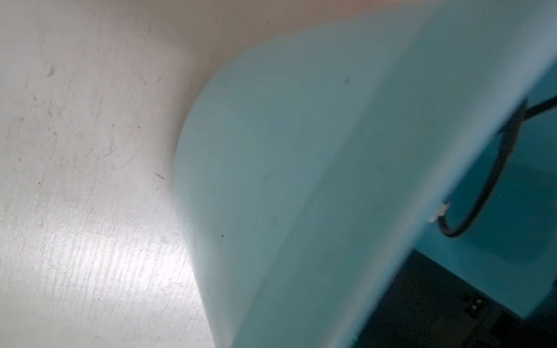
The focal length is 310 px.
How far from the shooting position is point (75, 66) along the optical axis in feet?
0.545

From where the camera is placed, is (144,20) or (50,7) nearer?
(50,7)

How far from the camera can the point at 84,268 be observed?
0.638 feet

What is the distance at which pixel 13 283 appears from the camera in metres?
0.175

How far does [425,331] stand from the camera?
5.42 inches

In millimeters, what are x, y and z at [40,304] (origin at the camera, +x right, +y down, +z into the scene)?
(-158, 81, 186)

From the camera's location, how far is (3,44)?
5.86 inches

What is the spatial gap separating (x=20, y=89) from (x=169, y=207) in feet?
0.339

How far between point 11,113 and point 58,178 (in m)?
0.039

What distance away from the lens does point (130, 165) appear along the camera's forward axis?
0.193 m

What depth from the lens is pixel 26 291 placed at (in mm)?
180

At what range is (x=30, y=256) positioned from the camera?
17.7cm

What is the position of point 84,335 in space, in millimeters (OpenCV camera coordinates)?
(-142, 110, 206)

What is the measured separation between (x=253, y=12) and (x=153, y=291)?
19.7cm

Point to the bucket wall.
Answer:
[292,217]

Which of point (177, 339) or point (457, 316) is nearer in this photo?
point (457, 316)

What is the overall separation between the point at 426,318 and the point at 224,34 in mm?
185

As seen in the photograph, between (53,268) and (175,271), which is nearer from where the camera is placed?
(53,268)
